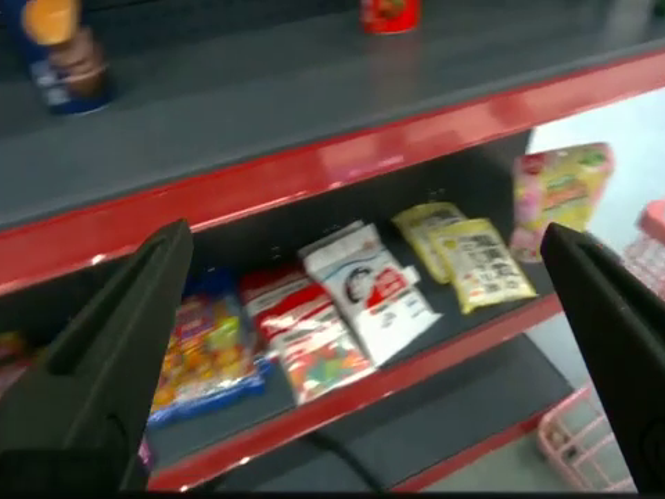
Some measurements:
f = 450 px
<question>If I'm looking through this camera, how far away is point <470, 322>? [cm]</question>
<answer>73.0 cm</answer>
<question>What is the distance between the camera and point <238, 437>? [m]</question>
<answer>0.622 m</answer>
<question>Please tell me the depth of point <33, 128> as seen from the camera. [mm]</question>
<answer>436 mm</answer>
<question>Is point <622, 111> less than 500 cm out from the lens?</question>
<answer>Yes</answer>
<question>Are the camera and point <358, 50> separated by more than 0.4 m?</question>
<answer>Yes</answer>
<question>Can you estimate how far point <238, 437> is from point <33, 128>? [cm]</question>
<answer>44.7 cm</answer>
